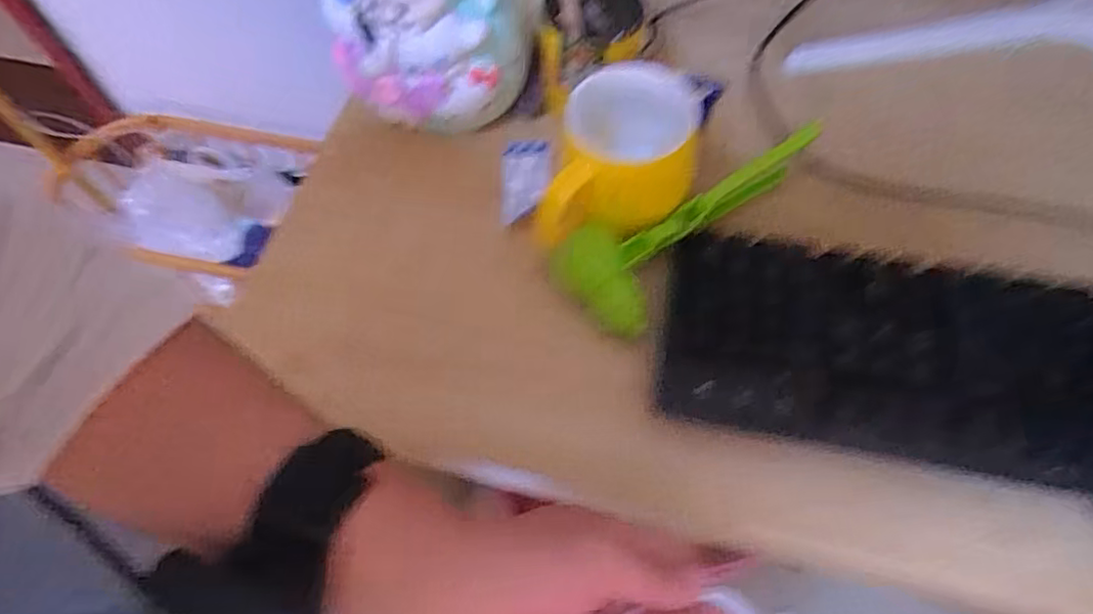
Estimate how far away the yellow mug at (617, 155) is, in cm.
42.4
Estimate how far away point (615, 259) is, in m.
0.397
